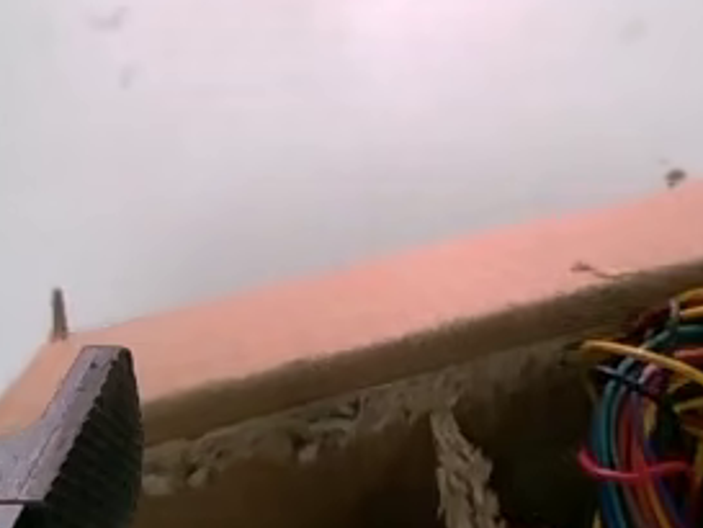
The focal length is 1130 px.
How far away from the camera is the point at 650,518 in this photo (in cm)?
20.3

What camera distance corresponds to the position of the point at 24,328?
0.613 m

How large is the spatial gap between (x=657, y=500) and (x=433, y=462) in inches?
2.24

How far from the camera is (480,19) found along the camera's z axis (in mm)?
759

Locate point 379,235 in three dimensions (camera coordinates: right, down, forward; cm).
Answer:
(1.7, -1.5, 63.1)

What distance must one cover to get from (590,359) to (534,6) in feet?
1.868

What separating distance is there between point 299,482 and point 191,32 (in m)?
0.587

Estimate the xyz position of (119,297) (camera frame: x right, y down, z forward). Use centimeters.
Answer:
(-12.5, 1.9, 62.1)

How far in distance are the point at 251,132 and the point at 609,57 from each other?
0.763 ft

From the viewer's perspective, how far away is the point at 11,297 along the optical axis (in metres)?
0.630

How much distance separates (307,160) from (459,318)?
45.1cm

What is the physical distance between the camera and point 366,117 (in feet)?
2.304

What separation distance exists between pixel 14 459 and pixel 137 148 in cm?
59.8

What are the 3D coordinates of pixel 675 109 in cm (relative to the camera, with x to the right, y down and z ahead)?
(19.8, -9.4, 67.8)

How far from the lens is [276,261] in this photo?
62.7cm

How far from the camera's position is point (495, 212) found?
0.634 metres

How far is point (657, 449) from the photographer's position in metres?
0.210

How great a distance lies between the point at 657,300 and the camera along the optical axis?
238 mm
